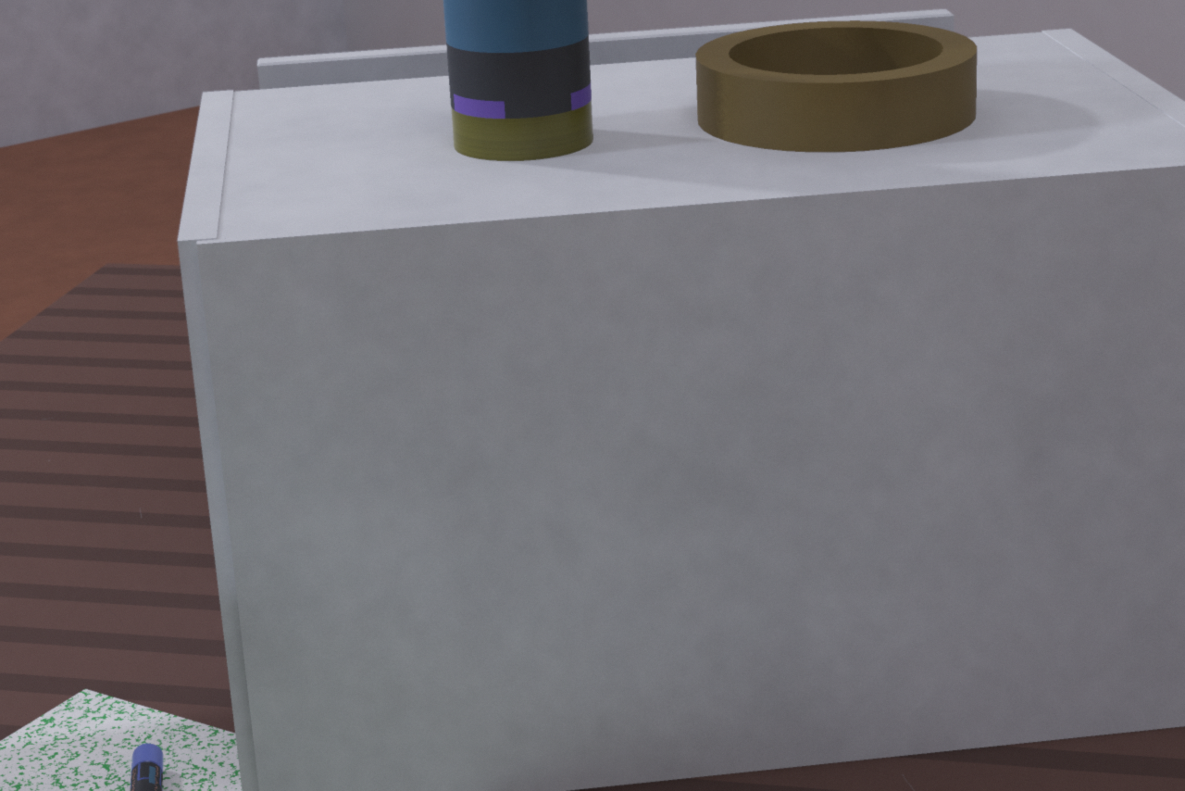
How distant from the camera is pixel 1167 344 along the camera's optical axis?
757 mm

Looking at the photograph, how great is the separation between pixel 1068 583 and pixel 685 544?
136 mm

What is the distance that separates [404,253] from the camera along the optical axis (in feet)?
2.343

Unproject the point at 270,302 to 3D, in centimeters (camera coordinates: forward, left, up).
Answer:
(71.4, 10.1, 2.9)

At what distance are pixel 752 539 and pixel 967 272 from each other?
11.4cm

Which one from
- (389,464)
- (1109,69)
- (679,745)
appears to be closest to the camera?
(389,464)

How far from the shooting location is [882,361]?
74.7 cm

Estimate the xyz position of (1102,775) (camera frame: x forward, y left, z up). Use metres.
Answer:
(0.783, -0.176, -0.131)

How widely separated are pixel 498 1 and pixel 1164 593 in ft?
1.007

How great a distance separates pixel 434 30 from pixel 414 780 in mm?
3789

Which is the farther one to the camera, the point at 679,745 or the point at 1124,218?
the point at 679,745

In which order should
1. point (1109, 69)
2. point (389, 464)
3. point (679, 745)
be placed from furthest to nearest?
point (1109, 69) → point (679, 745) → point (389, 464)

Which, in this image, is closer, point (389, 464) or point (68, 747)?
point (389, 464)

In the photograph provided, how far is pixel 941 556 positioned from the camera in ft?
2.542

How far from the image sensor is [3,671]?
0.894 m

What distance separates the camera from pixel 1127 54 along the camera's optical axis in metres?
3.128

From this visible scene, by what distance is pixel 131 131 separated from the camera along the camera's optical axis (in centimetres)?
438.1

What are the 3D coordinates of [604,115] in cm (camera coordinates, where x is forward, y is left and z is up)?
(83.3, -0.5, 10.3)

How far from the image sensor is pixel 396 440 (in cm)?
73.6

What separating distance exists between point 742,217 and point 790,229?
0.016m

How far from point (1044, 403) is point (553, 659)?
0.187 meters

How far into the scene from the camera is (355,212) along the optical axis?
729 millimetres

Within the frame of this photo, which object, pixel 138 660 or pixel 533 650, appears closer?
pixel 533 650
